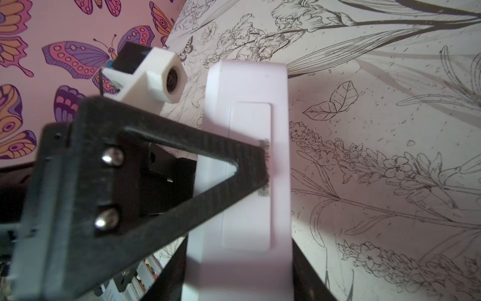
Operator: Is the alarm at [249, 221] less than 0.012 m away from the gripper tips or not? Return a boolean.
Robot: false
